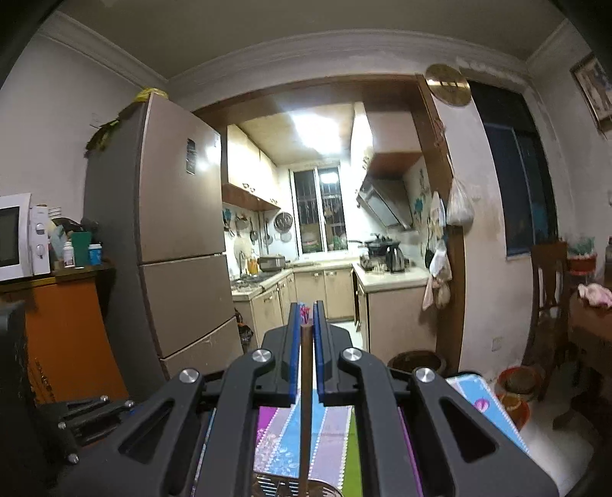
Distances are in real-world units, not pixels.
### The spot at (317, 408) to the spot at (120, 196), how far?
98.5 cm or so.

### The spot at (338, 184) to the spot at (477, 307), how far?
277.8 cm or so.

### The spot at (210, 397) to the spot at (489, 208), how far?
155.7 cm or so.

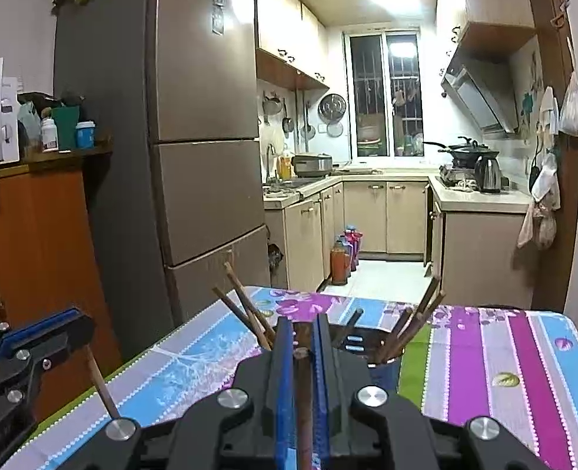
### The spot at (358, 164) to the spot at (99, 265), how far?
286.3 cm or so.

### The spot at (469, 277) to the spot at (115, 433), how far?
183.0 cm or so.

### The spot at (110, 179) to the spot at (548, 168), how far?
166.9 cm or so.

